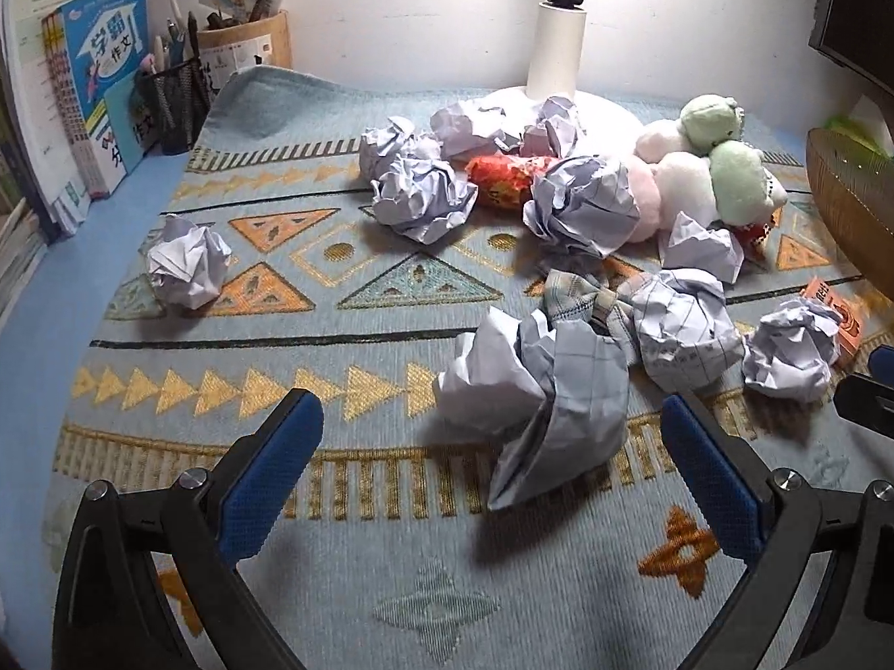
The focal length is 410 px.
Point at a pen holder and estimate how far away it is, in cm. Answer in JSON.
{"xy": [176, 93], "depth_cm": 28.5}
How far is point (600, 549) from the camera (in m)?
0.124
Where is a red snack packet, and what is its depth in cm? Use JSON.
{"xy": [501, 179], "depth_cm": 23.3}
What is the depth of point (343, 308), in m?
0.199
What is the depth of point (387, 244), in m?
0.235
